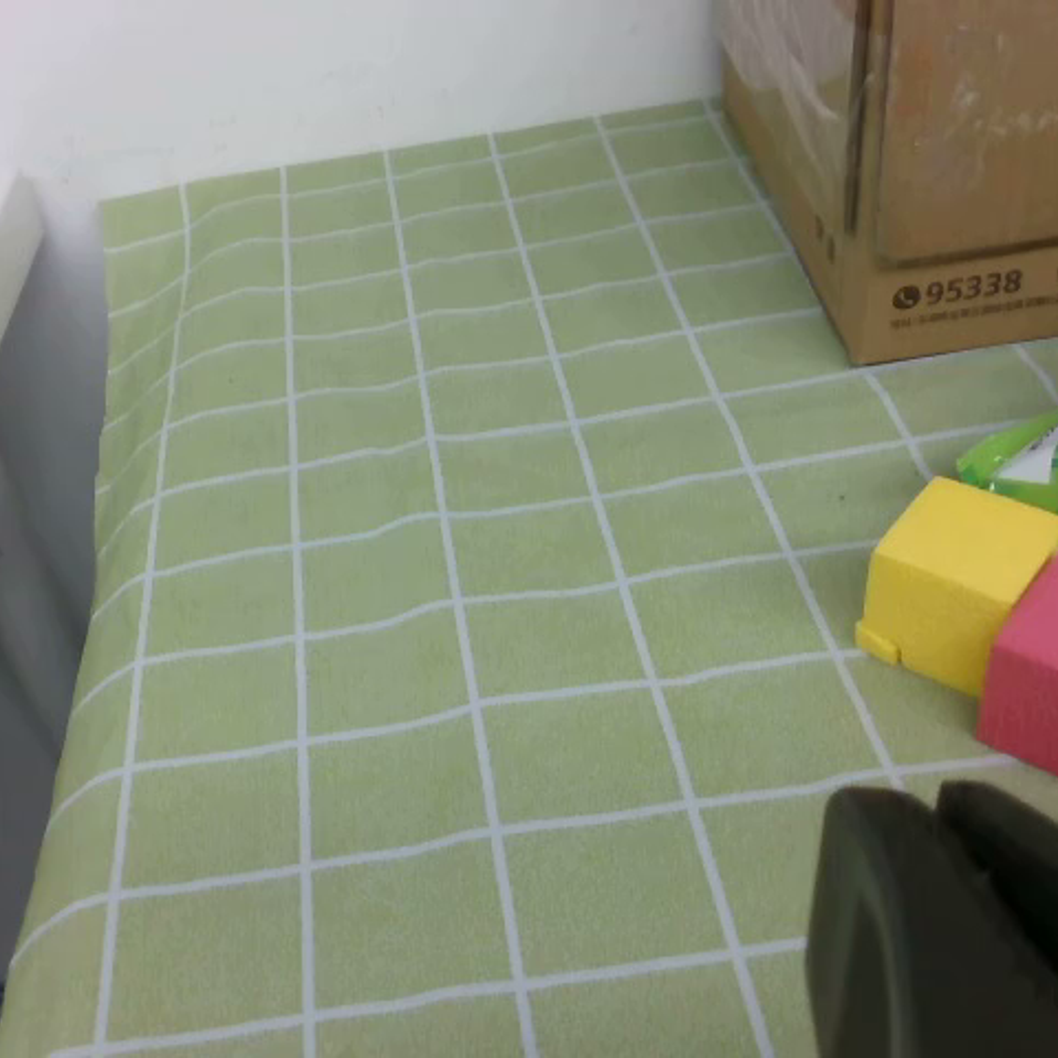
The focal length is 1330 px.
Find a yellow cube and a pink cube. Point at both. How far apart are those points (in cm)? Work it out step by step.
Yellow cube: pixel (955, 578), depth: about 33.1 cm
Pink cube: pixel (1054, 673), depth: about 30.7 cm
Offset across the image: about 2.5 cm
Depth offset = 33.1 - 30.7 = 2.4 cm
Straight-line distance = sqrt(offset across the image^2 + depth offset^2) = sqrt(2.5^2 + 2.4^2) = 3.5 cm
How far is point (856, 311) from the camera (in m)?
0.448
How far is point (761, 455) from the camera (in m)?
0.435
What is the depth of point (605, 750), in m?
0.354
